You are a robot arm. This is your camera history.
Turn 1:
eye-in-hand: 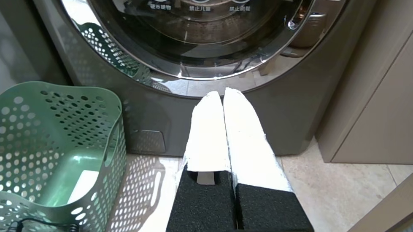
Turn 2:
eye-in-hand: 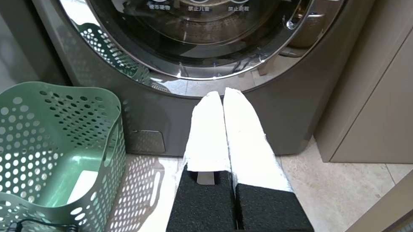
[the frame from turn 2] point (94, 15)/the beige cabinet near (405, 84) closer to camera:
point (94, 15)
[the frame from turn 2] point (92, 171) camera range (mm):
846
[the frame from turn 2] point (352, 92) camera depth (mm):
691
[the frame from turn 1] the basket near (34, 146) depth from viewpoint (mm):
748
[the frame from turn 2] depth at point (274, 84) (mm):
643
